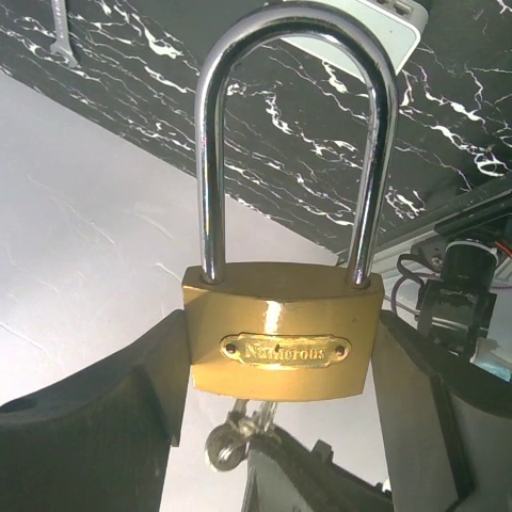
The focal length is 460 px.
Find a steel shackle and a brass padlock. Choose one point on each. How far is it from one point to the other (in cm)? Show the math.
Steel shackle: at (291, 24), depth ≈ 9.6 cm
Brass padlock: at (282, 317), depth ≈ 12.9 cm
Offset across the image ≈ 6.5 cm
Depth offset = 12.9 - 9.6 = 3.3 cm
Distance = √(offset across the image² + depth offset²) = √(6.5² + 3.3²) = 7.3 cm
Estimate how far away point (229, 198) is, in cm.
79.3
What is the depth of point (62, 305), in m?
0.69
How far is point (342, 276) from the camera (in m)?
0.14
